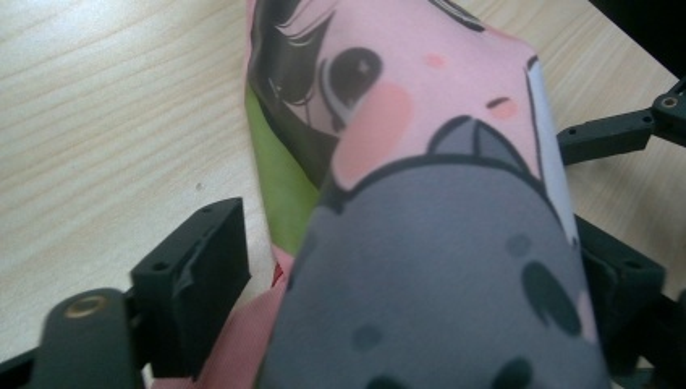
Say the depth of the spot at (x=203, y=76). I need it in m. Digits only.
0.144
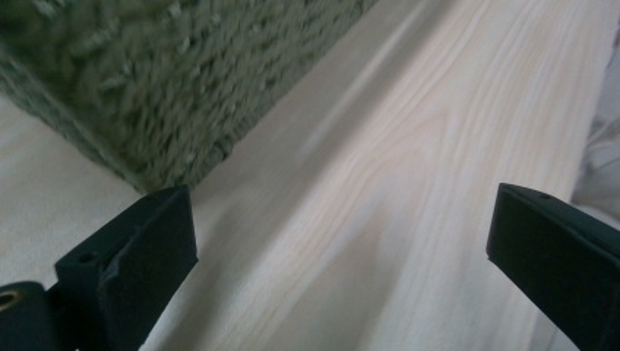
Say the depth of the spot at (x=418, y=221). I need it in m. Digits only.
0.129
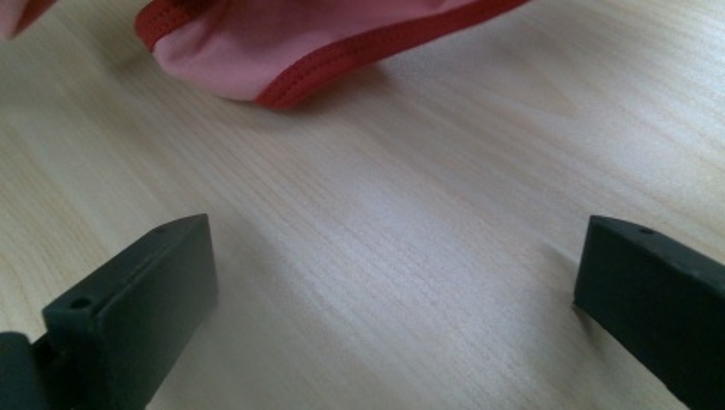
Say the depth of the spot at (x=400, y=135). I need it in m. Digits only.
0.119
